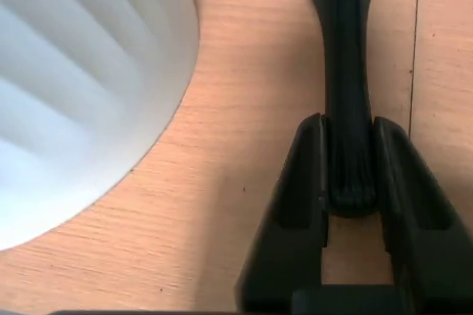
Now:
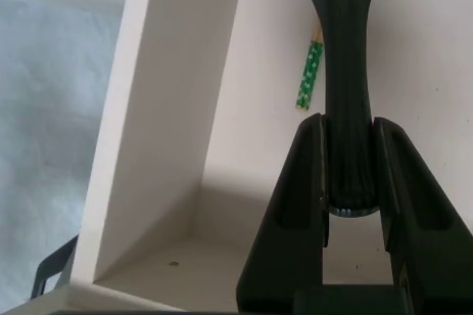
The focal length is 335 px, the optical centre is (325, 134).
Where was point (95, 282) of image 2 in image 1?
out of view
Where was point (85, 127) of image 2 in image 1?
out of view
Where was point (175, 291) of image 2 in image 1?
out of view
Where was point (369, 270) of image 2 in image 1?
out of view
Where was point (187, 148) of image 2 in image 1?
out of view
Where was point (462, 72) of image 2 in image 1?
out of view
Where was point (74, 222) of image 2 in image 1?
out of view
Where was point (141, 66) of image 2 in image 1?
out of view
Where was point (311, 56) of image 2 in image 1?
out of view
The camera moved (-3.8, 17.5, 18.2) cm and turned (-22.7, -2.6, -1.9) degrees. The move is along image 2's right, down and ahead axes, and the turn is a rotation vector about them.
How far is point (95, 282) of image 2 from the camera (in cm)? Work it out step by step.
Same point in image 1: out of view, so can't triangulate
Depth ≈ 23.7 cm
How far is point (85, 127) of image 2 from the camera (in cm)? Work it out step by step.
Same point in image 1: out of view, so can't triangulate
Depth ≈ 82.2 cm
